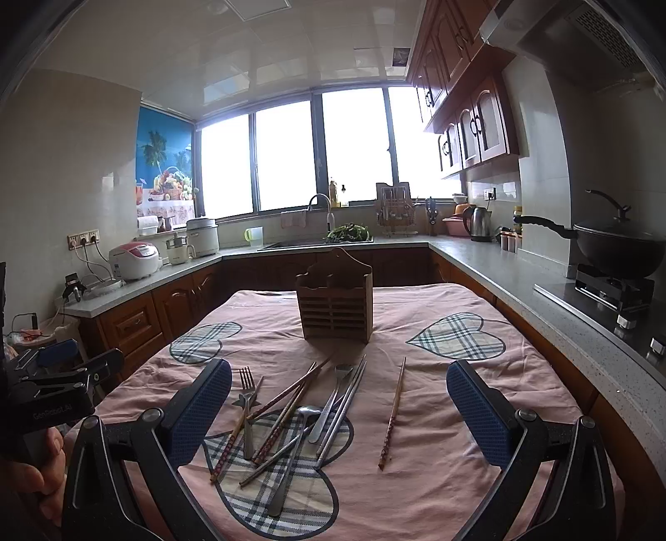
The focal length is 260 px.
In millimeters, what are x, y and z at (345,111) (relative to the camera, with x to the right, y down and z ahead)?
(67, -1641, 2021)

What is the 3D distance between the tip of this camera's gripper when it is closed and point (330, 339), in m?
0.410

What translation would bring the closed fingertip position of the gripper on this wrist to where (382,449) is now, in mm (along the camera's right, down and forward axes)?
(50, 154, 121)

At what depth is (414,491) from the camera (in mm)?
187

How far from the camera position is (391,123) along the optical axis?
6.510 ft

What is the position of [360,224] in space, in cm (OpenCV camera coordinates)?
(18.1, -50.4, 206.4)

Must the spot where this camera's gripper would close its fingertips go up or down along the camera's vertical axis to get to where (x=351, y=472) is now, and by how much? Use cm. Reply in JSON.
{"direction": "down", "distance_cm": 16.5}

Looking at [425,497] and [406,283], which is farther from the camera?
[406,283]

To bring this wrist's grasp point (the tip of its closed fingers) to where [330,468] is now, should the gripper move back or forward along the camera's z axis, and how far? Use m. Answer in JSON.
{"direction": "forward", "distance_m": 0.100}

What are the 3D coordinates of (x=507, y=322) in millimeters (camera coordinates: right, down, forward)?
(386, 84, 492)

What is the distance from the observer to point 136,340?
3.033 feet

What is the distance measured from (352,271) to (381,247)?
1.072 meters

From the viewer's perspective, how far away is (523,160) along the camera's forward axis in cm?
77.3

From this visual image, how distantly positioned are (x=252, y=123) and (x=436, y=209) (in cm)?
195.5

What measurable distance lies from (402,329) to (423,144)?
2.116 metres

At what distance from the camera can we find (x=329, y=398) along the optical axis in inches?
13.80

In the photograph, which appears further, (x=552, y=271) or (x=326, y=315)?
(x=552, y=271)

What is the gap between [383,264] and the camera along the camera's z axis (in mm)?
1593

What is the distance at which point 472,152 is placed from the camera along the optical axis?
3.924ft

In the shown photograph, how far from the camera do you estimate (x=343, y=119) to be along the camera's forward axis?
2048mm

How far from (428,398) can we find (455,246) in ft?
3.803

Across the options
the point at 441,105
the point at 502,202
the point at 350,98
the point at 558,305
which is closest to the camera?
the point at 558,305

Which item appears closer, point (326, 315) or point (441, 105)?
point (326, 315)

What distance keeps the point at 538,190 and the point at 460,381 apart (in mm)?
1034

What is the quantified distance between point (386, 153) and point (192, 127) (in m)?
2.094

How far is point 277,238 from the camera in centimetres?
218.6

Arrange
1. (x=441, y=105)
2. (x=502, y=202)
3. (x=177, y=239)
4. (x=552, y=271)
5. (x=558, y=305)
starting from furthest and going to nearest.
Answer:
(x=177, y=239) > (x=502, y=202) > (x=441, y=105) > (x=552, y=271) > (x=558, y=305)
